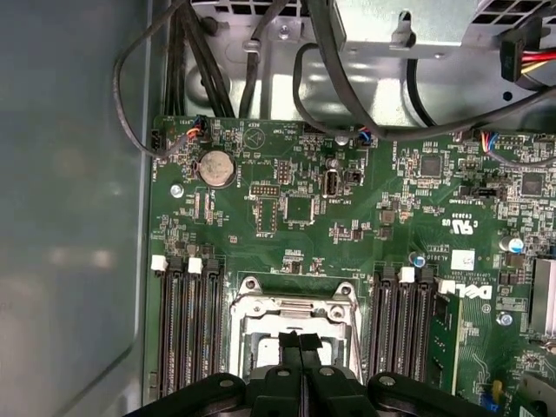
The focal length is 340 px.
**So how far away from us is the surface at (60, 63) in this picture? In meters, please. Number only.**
0.13

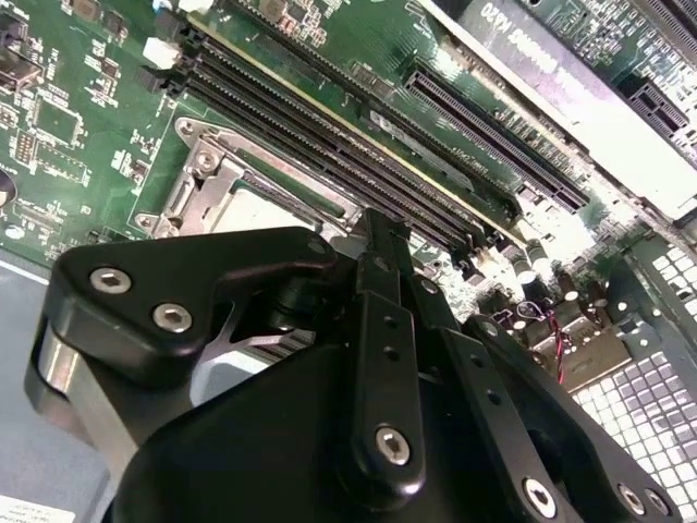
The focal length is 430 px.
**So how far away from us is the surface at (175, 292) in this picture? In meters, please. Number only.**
0.08

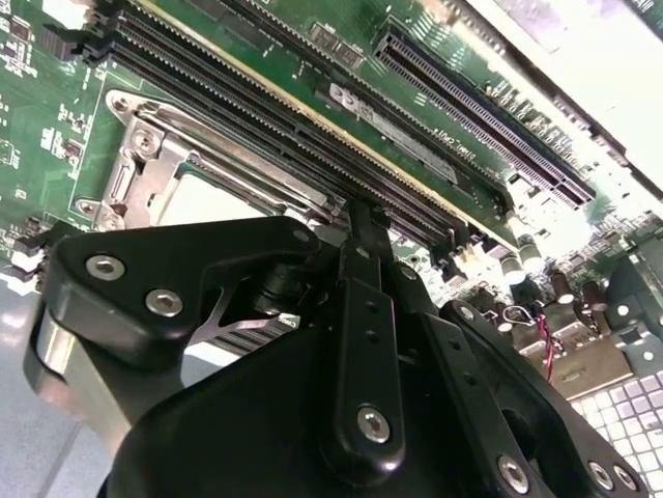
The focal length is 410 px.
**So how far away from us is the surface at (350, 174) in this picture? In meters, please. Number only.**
0.15

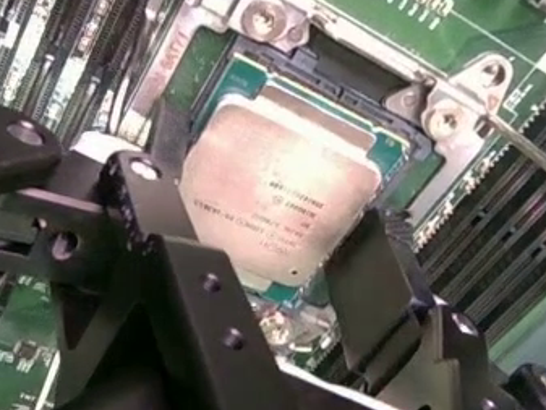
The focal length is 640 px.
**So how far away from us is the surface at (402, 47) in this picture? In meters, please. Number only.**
0.14

